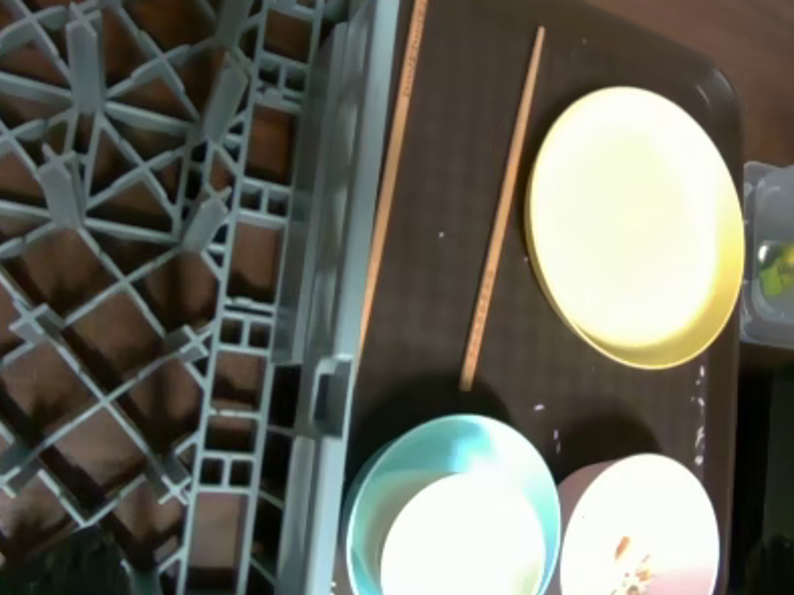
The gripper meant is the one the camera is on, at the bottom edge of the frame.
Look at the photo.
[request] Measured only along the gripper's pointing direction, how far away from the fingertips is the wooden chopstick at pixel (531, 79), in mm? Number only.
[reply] 372
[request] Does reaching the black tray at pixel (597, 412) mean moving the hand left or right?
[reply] right
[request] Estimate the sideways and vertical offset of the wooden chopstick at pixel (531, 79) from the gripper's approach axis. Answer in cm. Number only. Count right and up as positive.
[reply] [+6.3, +3.6]
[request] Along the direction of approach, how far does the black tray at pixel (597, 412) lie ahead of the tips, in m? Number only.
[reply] 0.288
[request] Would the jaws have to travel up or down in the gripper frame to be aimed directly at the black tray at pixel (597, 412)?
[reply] down
